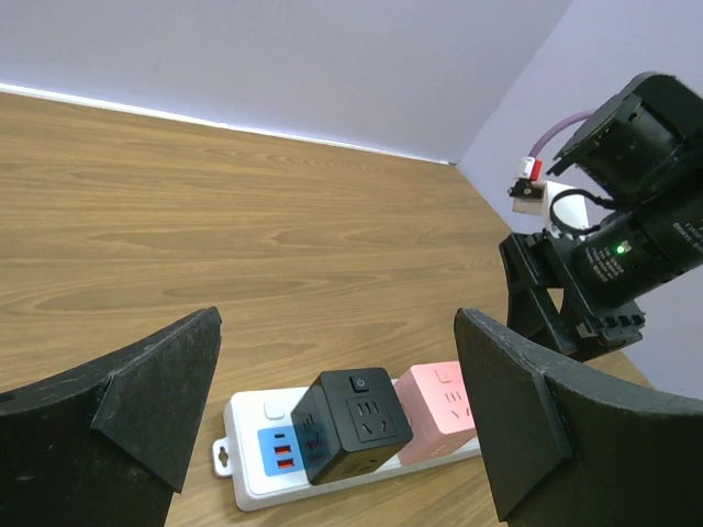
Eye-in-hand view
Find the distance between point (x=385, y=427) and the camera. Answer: about 0.293 metres
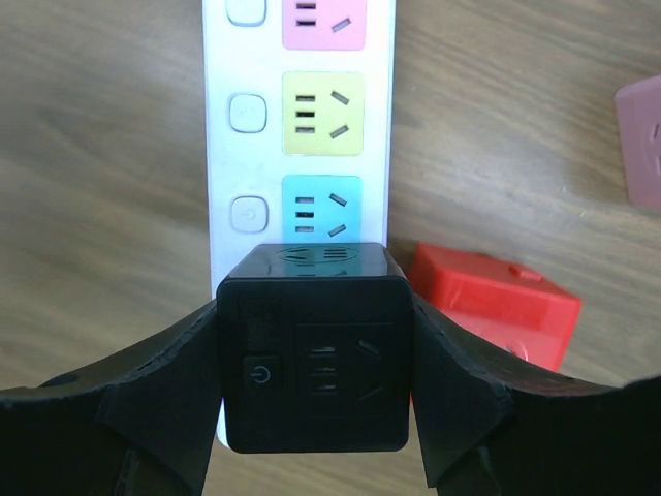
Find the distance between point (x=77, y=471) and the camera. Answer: about 0.063 metres
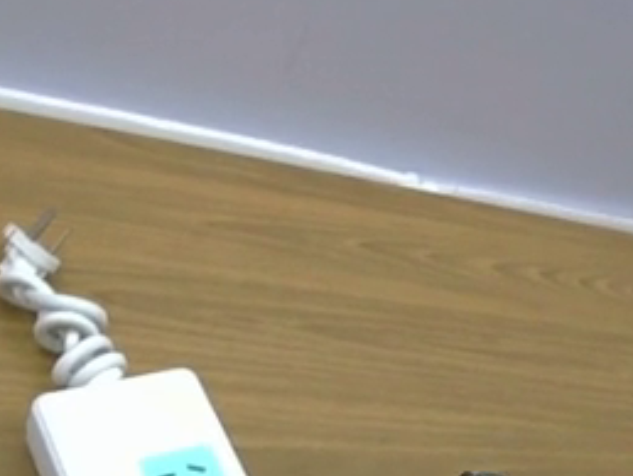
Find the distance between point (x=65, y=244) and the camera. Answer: about 0.509 metres
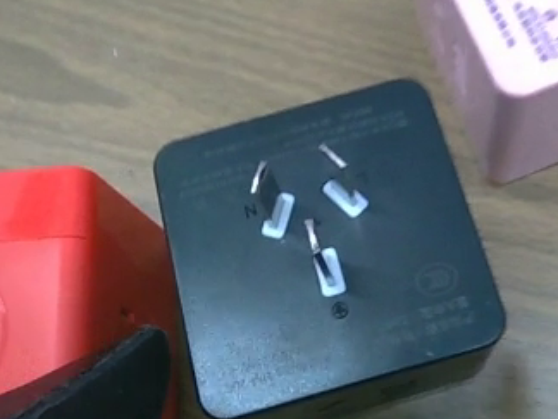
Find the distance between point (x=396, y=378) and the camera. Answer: about 0.126 metres
